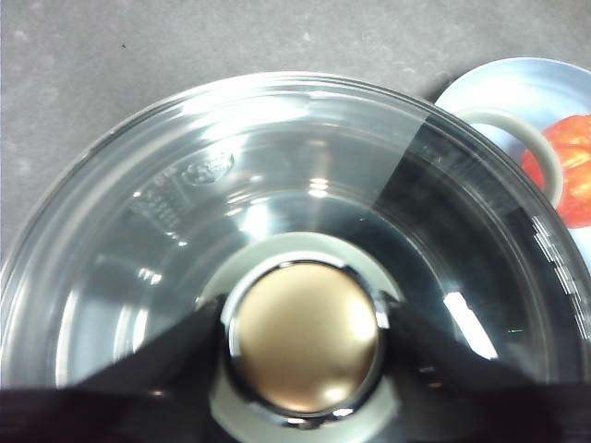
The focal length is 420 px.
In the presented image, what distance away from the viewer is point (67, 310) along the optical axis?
5.76 inches

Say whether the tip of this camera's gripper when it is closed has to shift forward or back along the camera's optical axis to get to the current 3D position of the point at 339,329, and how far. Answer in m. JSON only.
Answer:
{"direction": "back", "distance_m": 0.030}

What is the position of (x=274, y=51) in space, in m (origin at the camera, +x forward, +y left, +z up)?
(0.364, 0.024, 0.148)

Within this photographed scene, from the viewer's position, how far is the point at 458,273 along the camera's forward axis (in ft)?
0.567

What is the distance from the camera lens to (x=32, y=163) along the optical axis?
330 millimetres

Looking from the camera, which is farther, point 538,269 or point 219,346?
point 538,269

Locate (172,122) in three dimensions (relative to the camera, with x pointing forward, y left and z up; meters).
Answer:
(0.150, 0.047, 0.036)

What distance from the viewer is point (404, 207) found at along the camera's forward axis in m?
0.175

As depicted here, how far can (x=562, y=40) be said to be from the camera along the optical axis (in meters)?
0.374

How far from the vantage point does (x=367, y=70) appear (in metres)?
0.361

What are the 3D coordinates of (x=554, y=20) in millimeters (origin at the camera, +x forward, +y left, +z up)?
(380, -228, 183)

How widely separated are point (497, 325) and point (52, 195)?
16.9 centimetres

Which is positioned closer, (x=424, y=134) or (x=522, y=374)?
(x=522, y=374)

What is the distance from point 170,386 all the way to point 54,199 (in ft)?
0.282

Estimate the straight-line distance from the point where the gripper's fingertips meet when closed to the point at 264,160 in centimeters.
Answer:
6.4

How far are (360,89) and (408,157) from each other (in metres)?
0.033

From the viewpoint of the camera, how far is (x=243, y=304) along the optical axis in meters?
0.105

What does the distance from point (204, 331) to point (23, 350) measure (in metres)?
0.072

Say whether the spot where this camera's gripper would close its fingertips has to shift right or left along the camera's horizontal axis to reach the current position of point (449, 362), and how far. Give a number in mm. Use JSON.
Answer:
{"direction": "right", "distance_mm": 31}

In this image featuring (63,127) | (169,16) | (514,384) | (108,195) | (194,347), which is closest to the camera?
(514,384)

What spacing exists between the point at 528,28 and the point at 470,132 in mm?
294

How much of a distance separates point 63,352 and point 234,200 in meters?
0.081

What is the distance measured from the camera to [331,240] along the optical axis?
128 millimetres

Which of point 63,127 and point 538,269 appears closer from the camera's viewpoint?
point 538,269

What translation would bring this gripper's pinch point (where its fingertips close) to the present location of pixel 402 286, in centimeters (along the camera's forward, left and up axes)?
(4.3, -4.2, 0.0)

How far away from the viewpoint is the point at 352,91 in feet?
0.515

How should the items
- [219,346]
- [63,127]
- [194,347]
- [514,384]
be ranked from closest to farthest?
[514,384]
[194,347]
[219,346]
[63,127]
